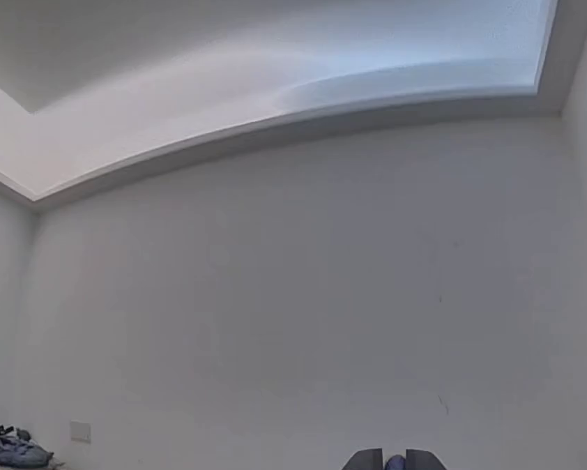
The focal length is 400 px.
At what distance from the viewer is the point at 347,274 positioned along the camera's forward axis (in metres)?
1.592

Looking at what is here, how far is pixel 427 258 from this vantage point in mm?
1512

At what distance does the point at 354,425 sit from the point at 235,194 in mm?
1211

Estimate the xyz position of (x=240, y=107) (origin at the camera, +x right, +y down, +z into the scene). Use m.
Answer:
(-0.288, -0.641, 1.966)

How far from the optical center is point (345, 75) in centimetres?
174.3

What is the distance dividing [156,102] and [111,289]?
0.964 metres

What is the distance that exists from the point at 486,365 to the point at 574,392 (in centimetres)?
35.8

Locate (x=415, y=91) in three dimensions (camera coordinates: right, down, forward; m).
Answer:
(0.519, -0.669, 1.676)

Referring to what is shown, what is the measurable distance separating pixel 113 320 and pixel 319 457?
1238 millimetres

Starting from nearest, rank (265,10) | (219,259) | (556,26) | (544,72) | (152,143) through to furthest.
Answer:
(556,26), (544,72), (265,10), (219,259), (152,143)

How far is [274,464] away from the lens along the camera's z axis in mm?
1343

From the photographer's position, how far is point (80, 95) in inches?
72.35

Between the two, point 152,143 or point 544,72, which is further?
point 152,143

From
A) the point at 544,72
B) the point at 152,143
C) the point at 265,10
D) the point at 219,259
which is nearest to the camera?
the point at 544,72

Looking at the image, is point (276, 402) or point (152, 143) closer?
point (276, 402)

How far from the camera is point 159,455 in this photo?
151.3cm

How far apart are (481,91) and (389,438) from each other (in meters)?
1.504

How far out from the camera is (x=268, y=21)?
1493 mm

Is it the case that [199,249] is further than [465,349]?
Yes

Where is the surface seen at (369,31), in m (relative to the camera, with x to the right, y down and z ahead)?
(0.272, -0.856, 1.512)

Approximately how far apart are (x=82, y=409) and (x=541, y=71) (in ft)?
8.408

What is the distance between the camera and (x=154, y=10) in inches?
56.26

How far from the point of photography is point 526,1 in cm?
122.7
